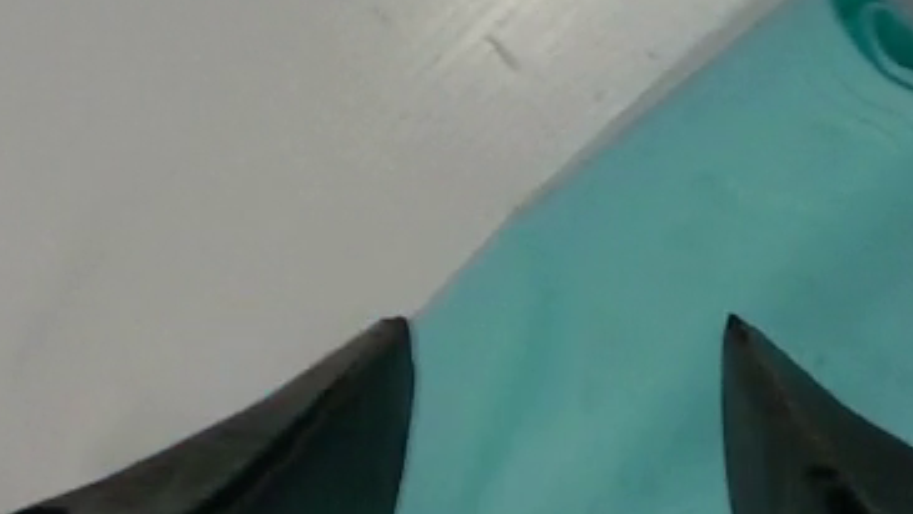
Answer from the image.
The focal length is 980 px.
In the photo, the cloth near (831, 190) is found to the right of the gripper.
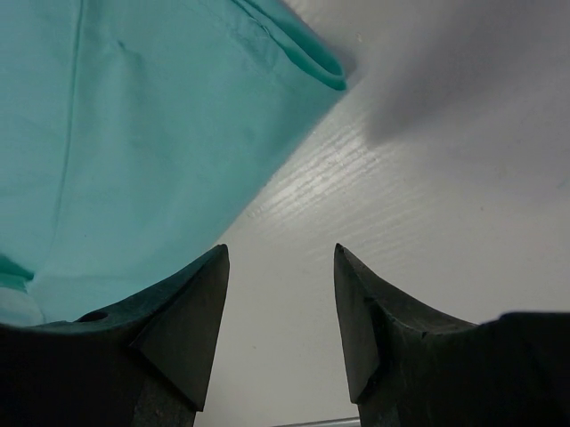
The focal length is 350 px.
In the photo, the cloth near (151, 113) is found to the left of the gripper.
